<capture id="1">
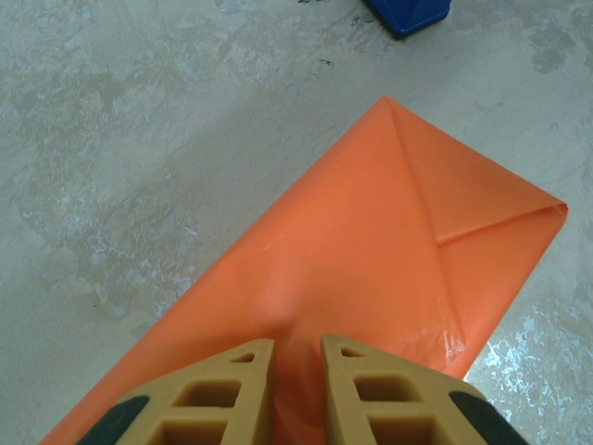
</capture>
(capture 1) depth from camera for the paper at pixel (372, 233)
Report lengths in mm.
Roughly 102 millimeters
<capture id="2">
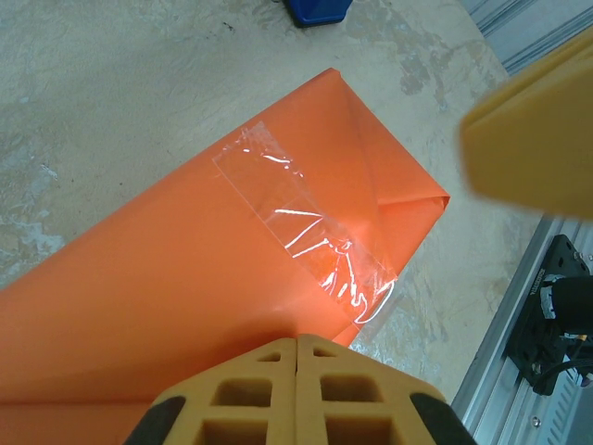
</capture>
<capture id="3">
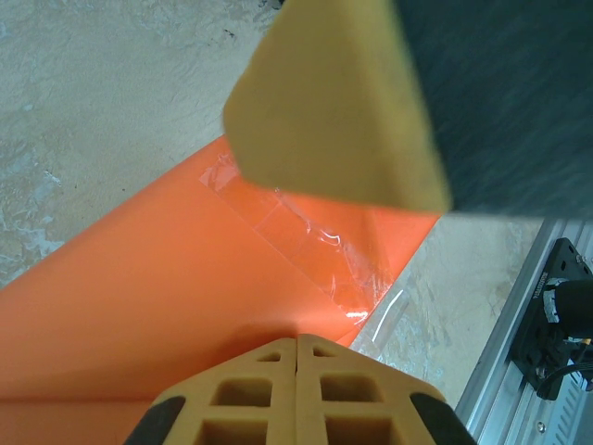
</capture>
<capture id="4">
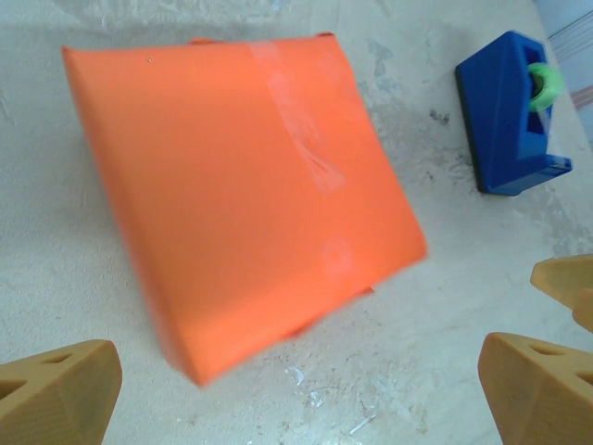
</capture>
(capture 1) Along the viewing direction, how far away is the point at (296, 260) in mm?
Roughly 100 millimeters
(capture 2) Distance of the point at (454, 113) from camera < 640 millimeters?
Yes
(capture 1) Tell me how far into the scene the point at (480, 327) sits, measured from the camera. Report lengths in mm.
Roughly 97 millimeters
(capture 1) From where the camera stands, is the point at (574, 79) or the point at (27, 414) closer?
The point at (27, 414)
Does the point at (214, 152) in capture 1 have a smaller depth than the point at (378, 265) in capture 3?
No
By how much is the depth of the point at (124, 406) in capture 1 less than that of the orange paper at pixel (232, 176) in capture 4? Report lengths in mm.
108 millimeters
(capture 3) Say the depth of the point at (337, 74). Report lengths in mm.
Roughly 44 millimeters
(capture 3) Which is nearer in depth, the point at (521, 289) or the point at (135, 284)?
The point at (135, 284)
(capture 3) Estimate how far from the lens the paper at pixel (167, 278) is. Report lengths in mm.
Roughly 83 millimeters
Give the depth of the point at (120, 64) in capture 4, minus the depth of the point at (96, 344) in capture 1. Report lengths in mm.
-69 millimeters
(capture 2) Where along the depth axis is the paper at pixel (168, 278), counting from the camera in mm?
Roughly 83 millimeters
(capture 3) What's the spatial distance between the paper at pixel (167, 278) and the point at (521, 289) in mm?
Roughly 431 millimeters
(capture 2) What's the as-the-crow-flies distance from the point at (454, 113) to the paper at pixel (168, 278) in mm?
Roughly 428 millimeters
